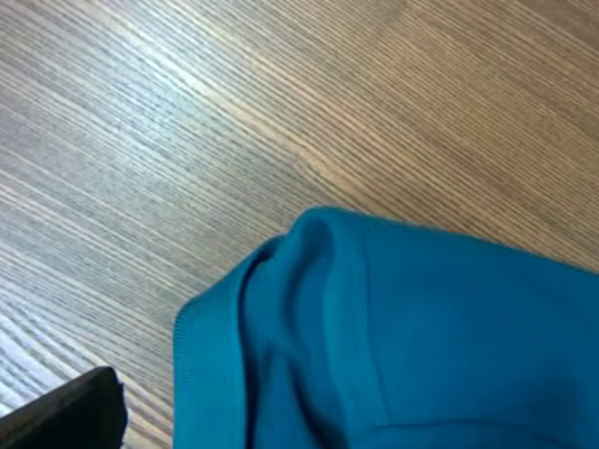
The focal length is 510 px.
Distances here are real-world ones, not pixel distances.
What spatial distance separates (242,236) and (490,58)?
0.499 ft

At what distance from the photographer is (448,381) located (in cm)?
23.6

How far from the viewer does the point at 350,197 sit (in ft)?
0.801

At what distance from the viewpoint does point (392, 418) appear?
0.238 m

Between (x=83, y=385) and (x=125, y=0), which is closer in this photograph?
(x=83, y=385)

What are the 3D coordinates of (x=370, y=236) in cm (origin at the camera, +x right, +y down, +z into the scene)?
(3.4, 0.5, 23.8)

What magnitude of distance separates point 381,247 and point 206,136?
3.84 inches

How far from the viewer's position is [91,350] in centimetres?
24.5

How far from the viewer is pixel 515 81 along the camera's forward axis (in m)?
0.244

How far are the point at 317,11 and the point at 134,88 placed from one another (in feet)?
0.308

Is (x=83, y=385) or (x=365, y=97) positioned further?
(x=365, y=97)

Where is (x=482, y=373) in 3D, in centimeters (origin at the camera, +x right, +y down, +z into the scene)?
(8.8, 7.2, 23.5)

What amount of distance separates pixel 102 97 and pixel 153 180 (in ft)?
0.148

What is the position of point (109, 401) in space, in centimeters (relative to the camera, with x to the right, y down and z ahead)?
(-3.4, 3.2, 9.7)

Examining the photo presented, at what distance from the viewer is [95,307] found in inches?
9.67

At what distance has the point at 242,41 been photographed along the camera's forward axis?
0.247 metres

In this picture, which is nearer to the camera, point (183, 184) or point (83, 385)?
point (83, 385)

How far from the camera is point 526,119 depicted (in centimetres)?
24.3

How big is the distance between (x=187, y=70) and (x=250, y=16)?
40 millimetres

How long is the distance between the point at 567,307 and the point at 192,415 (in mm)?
186

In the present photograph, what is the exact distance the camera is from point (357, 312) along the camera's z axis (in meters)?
0.238
